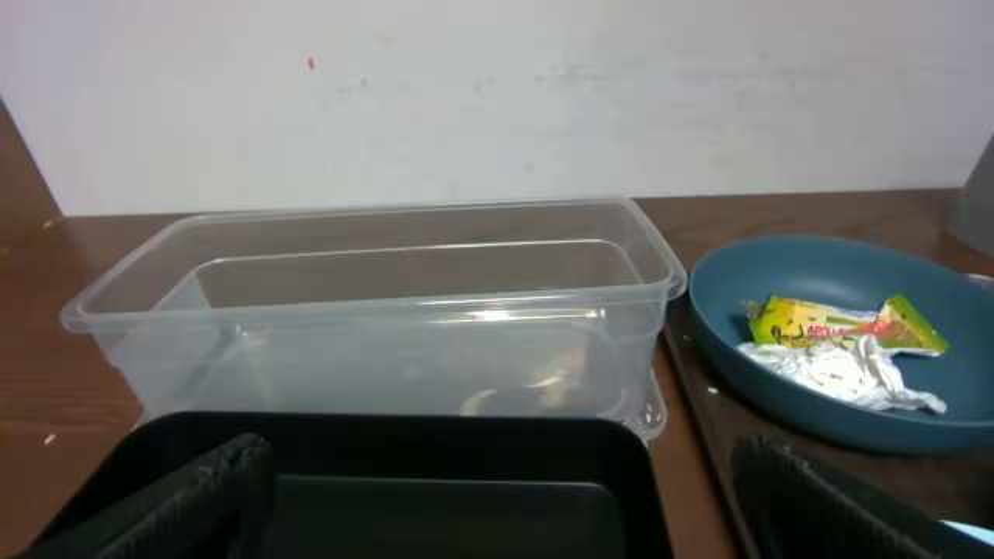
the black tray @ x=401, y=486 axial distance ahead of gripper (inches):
5.1
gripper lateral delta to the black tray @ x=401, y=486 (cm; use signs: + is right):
-5.5
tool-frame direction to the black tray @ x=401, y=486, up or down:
down
